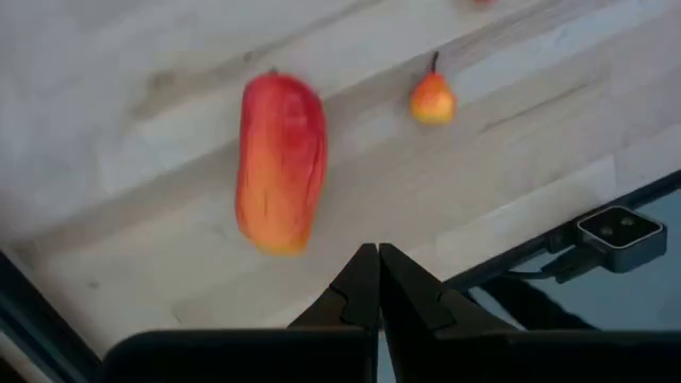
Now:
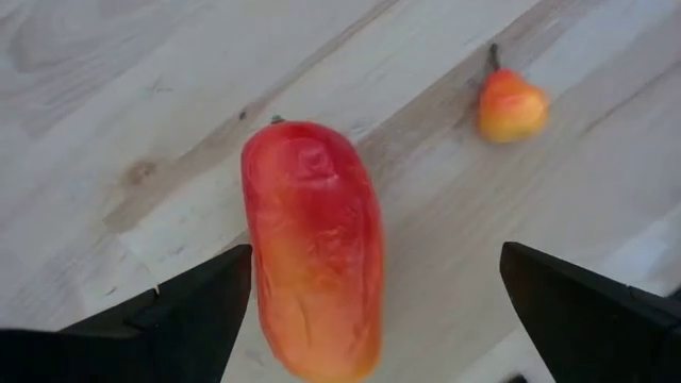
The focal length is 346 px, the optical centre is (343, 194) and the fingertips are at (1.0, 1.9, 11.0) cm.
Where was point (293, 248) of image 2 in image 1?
[268, 157]
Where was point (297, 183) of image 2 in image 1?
[279, 117]
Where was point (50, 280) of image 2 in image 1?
[81, 146]
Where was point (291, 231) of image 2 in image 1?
[268, 146]
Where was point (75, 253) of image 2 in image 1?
[103, 130]
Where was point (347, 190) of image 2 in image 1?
[310, 129]
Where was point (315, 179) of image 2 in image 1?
[291, 117]
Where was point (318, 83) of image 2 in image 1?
[307, 48]
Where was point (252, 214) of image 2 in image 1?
[244, 130]
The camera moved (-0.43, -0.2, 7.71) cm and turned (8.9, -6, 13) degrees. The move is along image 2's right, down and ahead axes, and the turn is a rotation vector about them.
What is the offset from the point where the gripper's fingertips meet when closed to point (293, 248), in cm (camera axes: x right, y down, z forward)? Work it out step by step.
Match in image 1: (268, 157)
Lens distortion: small
With the camera's turn undone = (268, 157) rotated by (-8.9, 6, -13) degrees = (305, 224)
Parallax in y = 224 - 248 = -24 px
Pixels from centre = 224 - 194 = 30 px
Depth = (focal length · move down - pixels from centre · move ahead) / parallax = (346 · (-0.2) - 30 · 7.71) / (-24) = (-69.2 - 231.3) / (-24) = -300.5 / (-24) = 12.5 cm
Right of the camera = (x - centre x) · depth / focal length = (293 - 343) · 12.5 / 346 = -1.8 cm
Down from the camera = (y - centre y) · depth / focal length = (248 - 194) · 12.5 / 346 = 2.0 cm
From the fingertips = (right, down, depth) - fingertips = (-1.8, 2.0, 12.5) - (1.0, 1.9, 11.0) = (-2.8, 0.1, 1.5) cm
Is that point where the fingertips would close? maybe
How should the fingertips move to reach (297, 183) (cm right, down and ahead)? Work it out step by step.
Match in image 1: (279, 117)
Lens distortion: small
With the camera's turn undone = (279, 117) rotated by (-8.9, 6, -13) degrees = (307, 184)
Parallax in x = 307 - 297 = 10 px
Pixels from centre = 307 - 343 = -36 px
Depth = (focal length · move right - pixels from centre · move ahead) / parallax = (346 · (-0.43) - (-36) · 7.71) / 10 = (-148.78 - (-277.56)) / 10 = 128.78 / 10 = 12.9 cm
Right of the camera = (x - centre x) · depth / focal length = (297 - 343) · 12.9 / 346 = -1.7 cm
Down from the camera = (y - centre y) · depth / focal length = (183 - 194) · 12.9 / 346 = -0.4 cm
From the fingertips = (right, down, depth) - fingertips = (-1.7, -0.4, 12.9) - (1.0, 1.9, 11.0) = (-2.7, -2.3, 1.9) cm
Is that point where the fingertips would close? no
